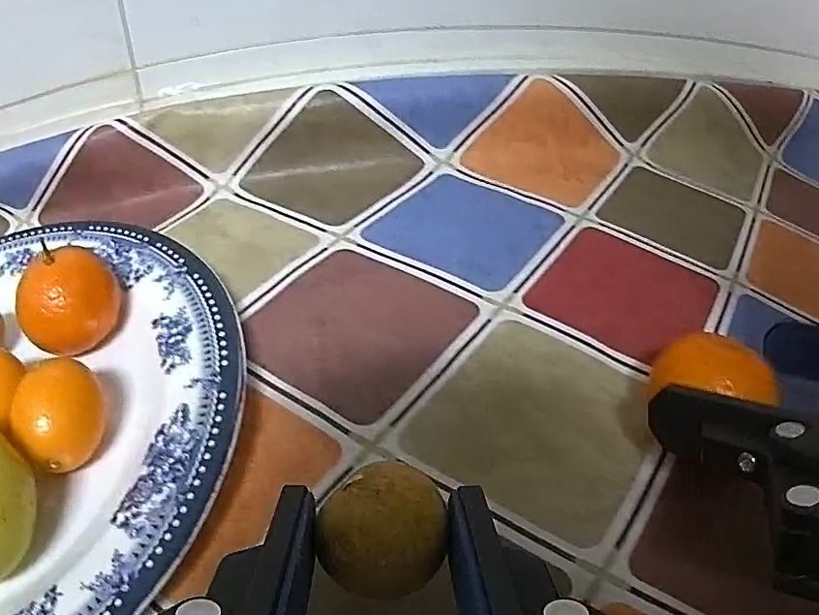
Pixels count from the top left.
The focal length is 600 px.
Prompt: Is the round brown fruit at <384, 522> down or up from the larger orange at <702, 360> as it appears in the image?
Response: Down

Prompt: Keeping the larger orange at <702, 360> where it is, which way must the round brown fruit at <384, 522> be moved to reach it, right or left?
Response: Right

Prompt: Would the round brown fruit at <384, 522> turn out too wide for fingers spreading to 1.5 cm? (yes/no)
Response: Yes

